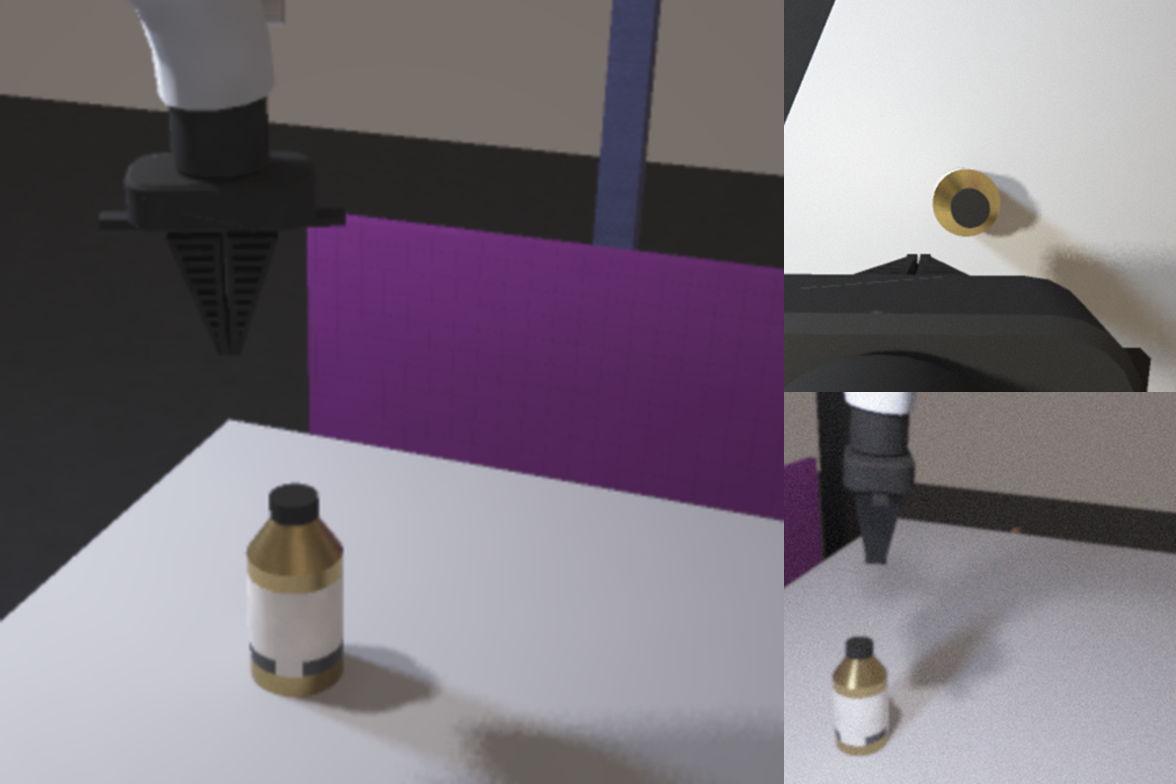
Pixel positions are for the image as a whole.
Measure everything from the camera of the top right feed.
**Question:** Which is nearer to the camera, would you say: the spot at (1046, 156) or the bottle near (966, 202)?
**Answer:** bottle near (966, 202)

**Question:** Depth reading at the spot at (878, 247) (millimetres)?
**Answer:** 390

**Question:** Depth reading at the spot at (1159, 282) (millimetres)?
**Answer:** 432

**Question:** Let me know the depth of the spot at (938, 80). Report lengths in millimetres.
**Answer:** 381

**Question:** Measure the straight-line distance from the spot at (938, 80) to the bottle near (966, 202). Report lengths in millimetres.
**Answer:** 175

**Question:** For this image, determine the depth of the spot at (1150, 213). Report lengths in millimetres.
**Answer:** 423

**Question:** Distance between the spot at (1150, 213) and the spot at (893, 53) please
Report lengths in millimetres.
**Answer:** 335

